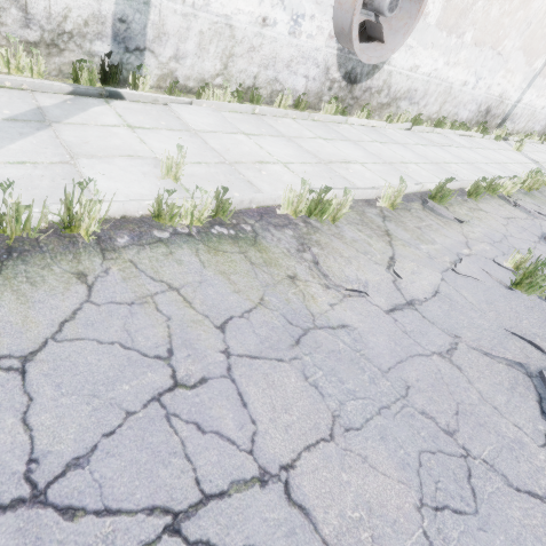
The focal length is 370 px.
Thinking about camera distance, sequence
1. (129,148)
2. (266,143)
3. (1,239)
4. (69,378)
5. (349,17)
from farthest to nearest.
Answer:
(349,17) → (266,143) → (129,148) → (1,239) → (69,378)

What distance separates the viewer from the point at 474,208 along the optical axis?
702 cm

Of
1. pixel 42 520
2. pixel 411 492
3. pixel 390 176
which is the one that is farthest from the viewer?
pixel 390 176

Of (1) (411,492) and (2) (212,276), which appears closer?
(1) (411,492)

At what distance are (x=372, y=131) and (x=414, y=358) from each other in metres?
7.79

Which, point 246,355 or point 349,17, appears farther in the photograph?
point 349,17

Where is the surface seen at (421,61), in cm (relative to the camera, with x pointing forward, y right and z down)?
(1051, 409, -595)

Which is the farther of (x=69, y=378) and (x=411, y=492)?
(x=411, y=492)

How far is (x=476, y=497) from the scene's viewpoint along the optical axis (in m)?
2.35

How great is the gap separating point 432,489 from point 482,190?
6.51 metres

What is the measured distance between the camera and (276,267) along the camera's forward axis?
3.42 metres

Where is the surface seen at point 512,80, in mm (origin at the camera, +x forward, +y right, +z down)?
(14777, 9042, -7402)

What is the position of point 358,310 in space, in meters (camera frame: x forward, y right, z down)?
(3.36, 0.74, 0.32)

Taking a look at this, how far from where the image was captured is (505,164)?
11.8m

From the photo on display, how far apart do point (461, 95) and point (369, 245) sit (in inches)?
464

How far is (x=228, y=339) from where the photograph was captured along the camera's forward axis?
8.37ft

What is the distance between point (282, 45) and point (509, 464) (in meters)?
7.64

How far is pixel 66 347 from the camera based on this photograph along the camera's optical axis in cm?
205

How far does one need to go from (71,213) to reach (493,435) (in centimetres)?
347

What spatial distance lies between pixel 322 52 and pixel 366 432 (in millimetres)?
8193

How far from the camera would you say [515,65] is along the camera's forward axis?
14.1 metres

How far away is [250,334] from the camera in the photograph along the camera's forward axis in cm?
266

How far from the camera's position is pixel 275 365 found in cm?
253
